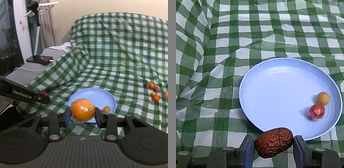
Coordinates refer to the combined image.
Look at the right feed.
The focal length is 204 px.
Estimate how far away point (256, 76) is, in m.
0.416
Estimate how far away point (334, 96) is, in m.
0.401
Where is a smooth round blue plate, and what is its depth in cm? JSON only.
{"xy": [281, 94], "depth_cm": 40.8}
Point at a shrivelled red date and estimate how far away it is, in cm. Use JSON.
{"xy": [274, 142], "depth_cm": 13.6}
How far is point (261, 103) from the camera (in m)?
0.386
